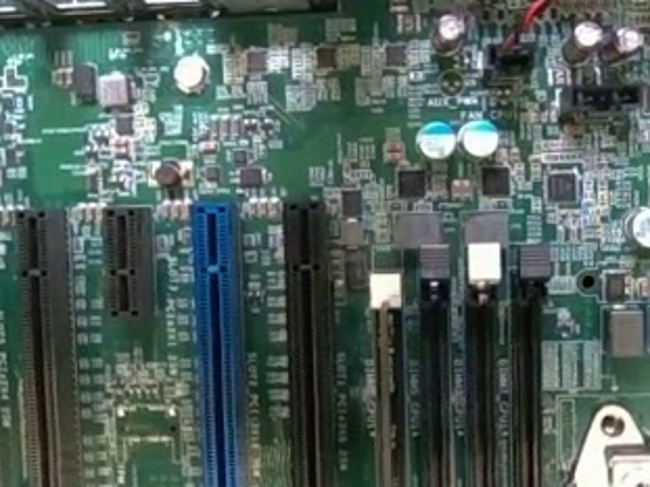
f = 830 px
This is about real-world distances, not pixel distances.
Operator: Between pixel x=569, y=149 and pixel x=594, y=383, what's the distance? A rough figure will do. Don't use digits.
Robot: Fifty-three millimetres.
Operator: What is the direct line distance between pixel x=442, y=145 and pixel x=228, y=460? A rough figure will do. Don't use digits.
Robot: Eighty-five millimetres.
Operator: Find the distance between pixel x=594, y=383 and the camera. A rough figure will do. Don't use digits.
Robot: One hundred eighty-six millimetres.
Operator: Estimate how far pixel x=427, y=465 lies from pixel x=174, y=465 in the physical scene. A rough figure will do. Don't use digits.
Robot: Sixty millimetres.
